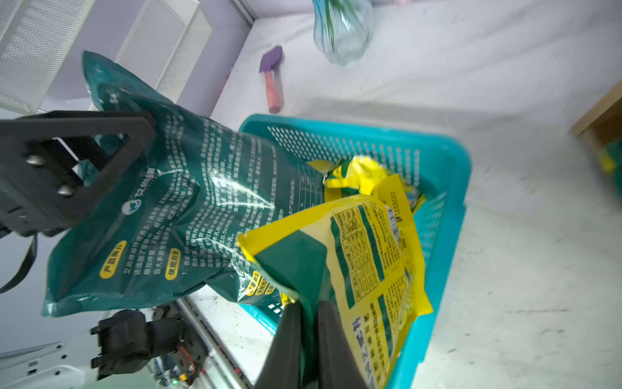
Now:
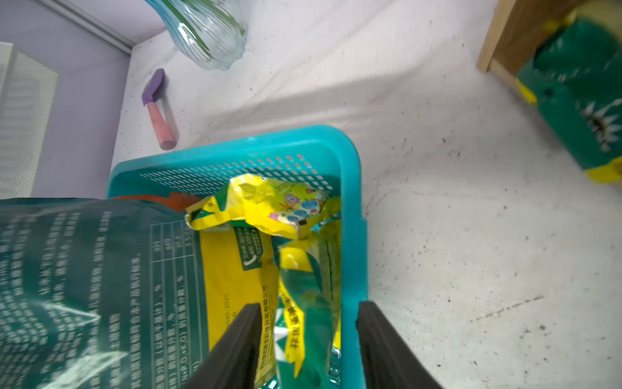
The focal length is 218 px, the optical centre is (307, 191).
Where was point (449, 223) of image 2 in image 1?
[508, 238]
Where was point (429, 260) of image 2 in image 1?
[482, 260]
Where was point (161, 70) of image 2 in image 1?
[280, 47]
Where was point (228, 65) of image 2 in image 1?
[346, 62]
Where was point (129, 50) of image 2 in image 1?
[252, 21]
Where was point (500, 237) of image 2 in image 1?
[547, 260]
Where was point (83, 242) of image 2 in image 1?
[267, 160]
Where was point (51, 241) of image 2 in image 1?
[253, 153]
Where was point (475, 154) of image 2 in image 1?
[546, 195]
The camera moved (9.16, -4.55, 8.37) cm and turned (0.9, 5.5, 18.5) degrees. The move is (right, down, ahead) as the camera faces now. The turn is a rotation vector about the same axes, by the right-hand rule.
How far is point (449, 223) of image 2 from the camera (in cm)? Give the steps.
Match in image 1: (508, 238)
Lens distortion: small
Without the rotation = (508, 238) rotated by (-0.9, -5.5, -18.5) degrees = (477, 180)
Shift in y = 180 - 223 = -43 px
Pixels from centre = 180 - 191 = -11 px
Depth = (focal length · move down - pixels from centre · move ahead) / shift = (218 · (-4.55) - (-11) · 8.37) / (-43) = (-991.9 - (-92.07)) / (-43) = -899.83 / (-43) = 20.9 cm
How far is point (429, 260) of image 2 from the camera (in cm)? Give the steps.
Match in image 1: (482, 260)
Lens distortion: small
Without the rotation = (482, 260) rotated by (-0.9, -5.5, -18.5) degrees = (463, 207)
Shift in y = 207 - 260 = -53 px
Pixels from centre = 207 - 191 = 16 px
Depth = (focal length · move down - pixels from centre · move ahead) / shift = (218 · (-4.55) - 16 · 8.37) / (-53) = (-991.9 - 133.92) / (-53) = -1125.82 / (-53) = 21.2 cm
